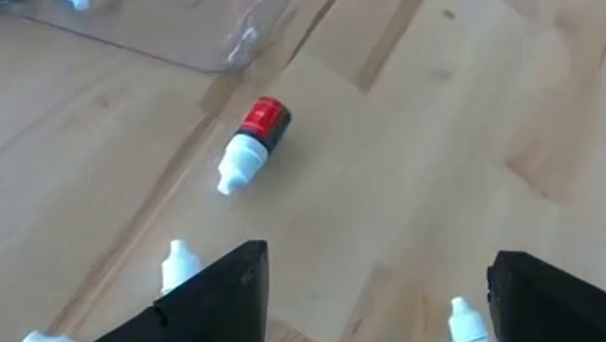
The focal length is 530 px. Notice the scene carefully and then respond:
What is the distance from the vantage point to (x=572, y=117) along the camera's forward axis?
0.33 meters

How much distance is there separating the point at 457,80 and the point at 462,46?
28 millimetres

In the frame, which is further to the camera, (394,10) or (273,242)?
(394,10)

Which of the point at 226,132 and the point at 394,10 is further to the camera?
the point at 394,10

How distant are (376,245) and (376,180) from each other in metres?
0.03

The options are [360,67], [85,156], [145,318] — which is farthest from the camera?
[360,67]

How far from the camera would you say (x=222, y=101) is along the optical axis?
255mm

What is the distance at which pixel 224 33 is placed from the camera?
0.27m

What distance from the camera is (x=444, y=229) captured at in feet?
0.87

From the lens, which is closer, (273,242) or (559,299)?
(559,299)

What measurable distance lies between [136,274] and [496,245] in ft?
0.58

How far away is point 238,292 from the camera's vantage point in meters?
0.08

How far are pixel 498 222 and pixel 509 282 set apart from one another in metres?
0.20

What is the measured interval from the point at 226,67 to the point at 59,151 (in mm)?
86

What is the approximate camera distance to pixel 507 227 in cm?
27.8

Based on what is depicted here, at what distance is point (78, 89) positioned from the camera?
23.6cm

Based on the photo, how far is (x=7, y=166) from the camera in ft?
0.70

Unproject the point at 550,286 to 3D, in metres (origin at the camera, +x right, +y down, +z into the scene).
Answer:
(0.040, 0.019, 0.083)

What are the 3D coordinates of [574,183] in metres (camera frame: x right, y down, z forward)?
(0.164, 0.008, 0.305)

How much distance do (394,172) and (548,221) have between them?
9.7cm

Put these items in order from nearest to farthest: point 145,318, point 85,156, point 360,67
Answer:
point 145,318 → point 85,156 → point 360,67

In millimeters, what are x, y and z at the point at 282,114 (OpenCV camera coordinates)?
(-9, -26, 243)

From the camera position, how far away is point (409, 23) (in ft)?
1.03
